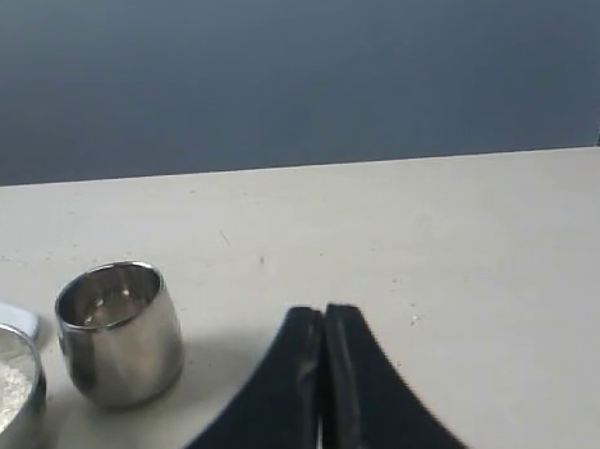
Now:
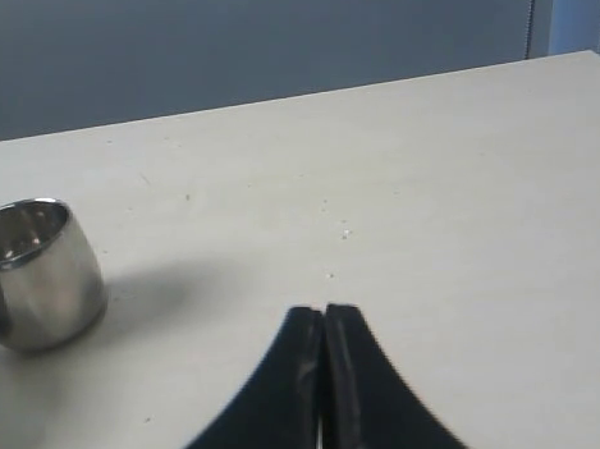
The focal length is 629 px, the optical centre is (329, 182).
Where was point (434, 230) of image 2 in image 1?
[502, 327]
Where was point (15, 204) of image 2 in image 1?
[114, 264]
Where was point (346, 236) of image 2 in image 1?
[413, 321]
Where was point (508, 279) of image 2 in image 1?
[576, 392]
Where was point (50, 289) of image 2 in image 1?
[137, 353]
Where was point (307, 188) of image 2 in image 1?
[377, 264]
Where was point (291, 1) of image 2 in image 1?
[370, 62]
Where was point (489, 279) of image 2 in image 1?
[557, 389]
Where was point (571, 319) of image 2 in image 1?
out of view
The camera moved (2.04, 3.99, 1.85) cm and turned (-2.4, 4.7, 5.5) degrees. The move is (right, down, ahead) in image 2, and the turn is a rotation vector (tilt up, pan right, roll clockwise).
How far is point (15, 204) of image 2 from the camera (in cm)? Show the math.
In image 1: (114, 264)
Lens distortion: small
Corrected for the turn = (114, 264) rotated by (2.4, -4.7, -5.5) degrees = (64, 263)
Disparity in y = 263 - 204 = 59 px
Pixels from centre = 263 - 182 = 81 px
Depth = (focal length * move down - pixels from centre * move ahead) / disparity = (629 * 3.99 - 81 * 1.85) / 59 = (2509.71 - 149.85) / 59 = 2359.86 / 59 = 40.0 cm
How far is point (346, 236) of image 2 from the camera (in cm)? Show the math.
In image 1: (413, 321)
Lens distortion: small
Corrected for the turn = (413, 321) rotated by (2.4, -4.7, -5.5) degrees = (372, 287)
Disparity in y = 287 - 236 = 51 px
Pixels from centre = 287 - 182 = 105 px
Depth = (focal length * move down - pixels from centre * move ahead) / disparity = (629 * 3.99 - 105 * 1.85) / 51 = (2509.71 - 194.25) / 51 = 2315.46 / 51 = 45.4 cm
